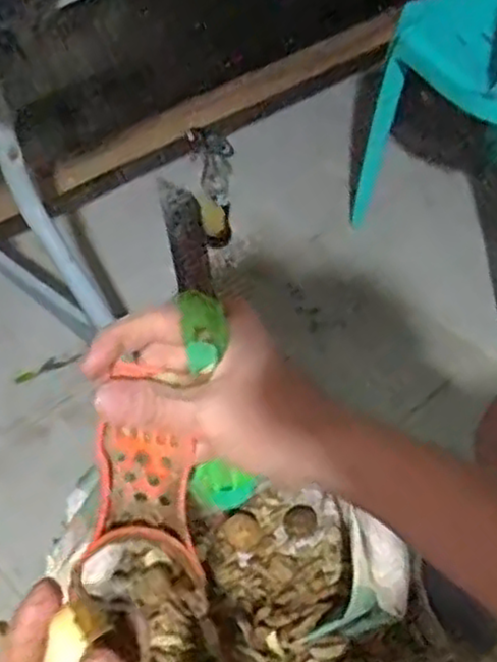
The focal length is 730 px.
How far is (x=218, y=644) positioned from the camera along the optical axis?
2.862 feet

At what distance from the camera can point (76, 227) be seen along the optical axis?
4.864 ft

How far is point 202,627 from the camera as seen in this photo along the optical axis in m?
0.89

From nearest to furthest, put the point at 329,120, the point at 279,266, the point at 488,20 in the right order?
the point at 488,20, the point at 279,266, the point at 329,120

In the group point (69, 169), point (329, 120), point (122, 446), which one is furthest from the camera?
point (329, 120)

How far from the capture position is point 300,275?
1.31 m

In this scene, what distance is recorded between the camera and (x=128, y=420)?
0.34 meters

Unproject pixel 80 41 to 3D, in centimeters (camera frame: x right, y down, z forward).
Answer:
(-29.7, -51.6, 139.9)

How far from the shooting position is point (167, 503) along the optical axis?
32.8 cm

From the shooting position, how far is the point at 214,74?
1.50 metres

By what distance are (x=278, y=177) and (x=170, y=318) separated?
1.37 metres

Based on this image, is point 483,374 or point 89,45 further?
point 89,45

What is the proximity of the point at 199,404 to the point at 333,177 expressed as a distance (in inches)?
54.47

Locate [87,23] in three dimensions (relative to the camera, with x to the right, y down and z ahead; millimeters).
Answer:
(-283, -541, 1386)

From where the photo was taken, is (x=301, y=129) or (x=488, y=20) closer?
(x=488, y=20)

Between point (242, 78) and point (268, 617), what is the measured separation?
3.435 feet

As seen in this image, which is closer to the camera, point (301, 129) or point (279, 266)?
point (279, 266)

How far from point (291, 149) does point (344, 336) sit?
0.55 meters

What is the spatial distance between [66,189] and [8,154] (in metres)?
0.60

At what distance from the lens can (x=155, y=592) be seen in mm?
922

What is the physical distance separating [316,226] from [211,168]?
42.1 cm

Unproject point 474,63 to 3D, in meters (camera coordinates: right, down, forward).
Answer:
(0.333, -0.390, 1.095)

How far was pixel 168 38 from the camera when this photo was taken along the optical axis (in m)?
1.45
